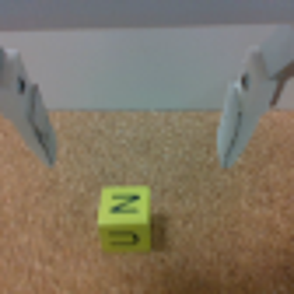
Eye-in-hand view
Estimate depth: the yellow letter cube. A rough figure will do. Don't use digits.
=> Twenty-five centimetres.
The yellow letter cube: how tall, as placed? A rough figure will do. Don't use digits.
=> Four centimetres.
